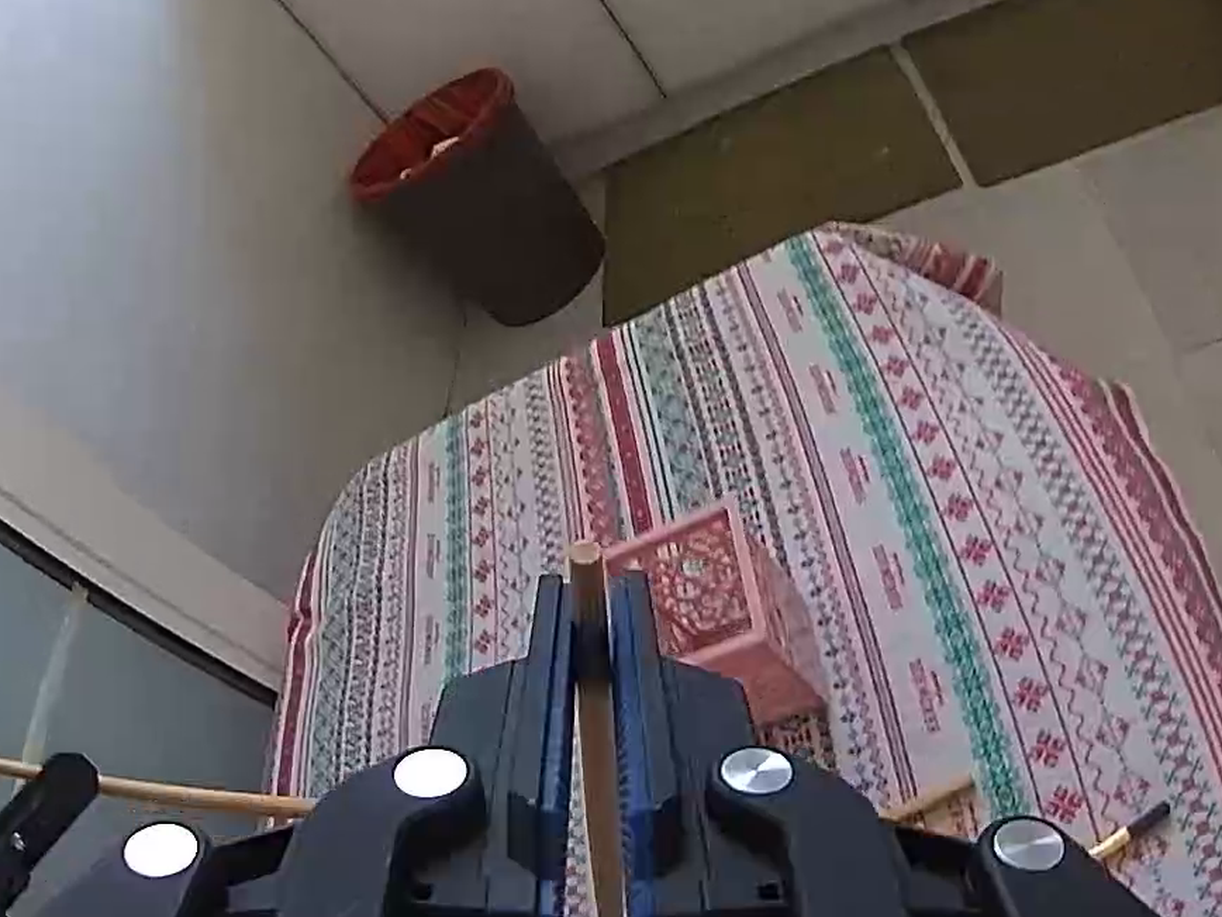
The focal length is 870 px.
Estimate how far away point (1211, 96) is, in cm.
80.0
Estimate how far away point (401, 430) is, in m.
1.130
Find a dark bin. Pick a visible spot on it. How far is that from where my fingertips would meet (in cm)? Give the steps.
Where the fingertips would meet: at (601, 632), depth ~ 12.9 cm
Dark bin: at (455, 175), depth ~ 105.4 cm
Ahead = object depth - fingertip depth = 105.4 - 12.9 = 92.5 cm
Right of the fingertips ~ -17.5 cm
Down from the fingertips ~ -30.7 cm
Distance = sqrt(ahead**2 + right**2 + down**2) = sqrt(92.5**2 + (-17.5)**2 + (-30.7)**2) = 99.0 cm
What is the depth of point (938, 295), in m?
0.536
